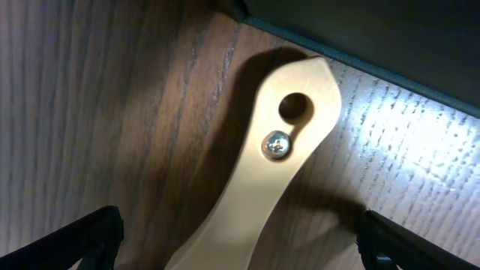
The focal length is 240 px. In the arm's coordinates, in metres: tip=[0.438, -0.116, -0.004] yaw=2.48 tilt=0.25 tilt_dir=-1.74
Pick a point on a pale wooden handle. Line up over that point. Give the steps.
Pale wooden handle: at (271, 172)
Where the gripper would land: (239, 221)
Error right in the image ~ 0.011 m
Error up in the image ~ 0.025 m
Image right, in the arm's axes = (cos(yaw), sin(yaw)) = (cos(2.48), sin(2.48)) = (-0.789, 0.614)
Image up, in the arm's axes = (-sin(yaw), cos(yaw)) = (-0.614, -0.789)
Move = error right * image right + error up * image up = 0.011 * (-0.789, 0.614) + 0.025 * (-0.614, -0.789) = (-0.024, -0.013) m
Target = tip + move = (0.438, -0.116) + (-0.024, -0.013) = (0.414, -0.129) m
Length of the move = sqrt((-0.024)**2 + (-0.013)**2) = 0.027 m
Lined up before moving (within 0.02 m)? 0.027 >= 0.02, so no
